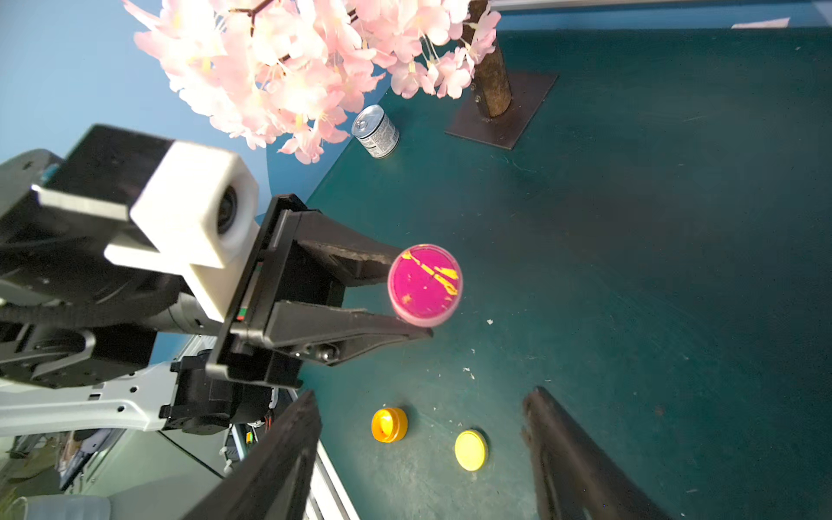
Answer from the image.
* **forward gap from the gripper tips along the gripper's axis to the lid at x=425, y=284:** 4.8 cm
